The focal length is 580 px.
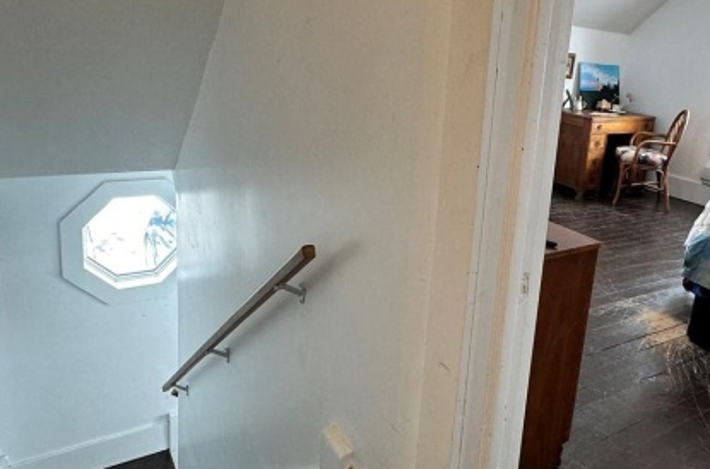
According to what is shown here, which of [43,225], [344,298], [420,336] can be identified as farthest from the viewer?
[43,225]

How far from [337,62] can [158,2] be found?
1.10 m

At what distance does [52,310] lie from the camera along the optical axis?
15.4 feet

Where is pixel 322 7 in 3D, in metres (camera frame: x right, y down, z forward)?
(-0.07, -0.57, 1.43)

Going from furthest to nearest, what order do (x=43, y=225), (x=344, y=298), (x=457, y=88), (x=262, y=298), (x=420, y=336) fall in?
(x=43, y=225), (x=262, y=298), (x=344, y=298), (x=420, y=336), (x=457, y=88)

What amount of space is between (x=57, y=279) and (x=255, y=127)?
10.4 feet

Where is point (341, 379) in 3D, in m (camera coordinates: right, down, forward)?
(-0.02, 0.37, 1.58)

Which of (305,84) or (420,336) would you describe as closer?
(420,336)

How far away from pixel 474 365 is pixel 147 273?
4.36 metres

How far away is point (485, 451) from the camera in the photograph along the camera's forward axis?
113 cm

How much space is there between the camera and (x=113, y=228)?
15.8 feet

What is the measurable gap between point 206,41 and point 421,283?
1724 millimetres

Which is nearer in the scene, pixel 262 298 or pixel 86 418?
pixel 262 298

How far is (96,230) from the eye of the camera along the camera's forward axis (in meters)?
4.75

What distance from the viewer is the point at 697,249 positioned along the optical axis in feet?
8.68

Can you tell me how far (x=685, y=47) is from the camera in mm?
5072

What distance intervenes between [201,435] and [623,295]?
2.44m

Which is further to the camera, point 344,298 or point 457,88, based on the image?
point 344,298

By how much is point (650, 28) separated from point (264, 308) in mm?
5230

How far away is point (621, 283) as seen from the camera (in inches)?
133

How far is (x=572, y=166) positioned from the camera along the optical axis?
17.0 feet

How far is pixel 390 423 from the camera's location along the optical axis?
1.35 meters

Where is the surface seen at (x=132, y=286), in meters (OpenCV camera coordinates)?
(-1.63, 0.36, 4.94)
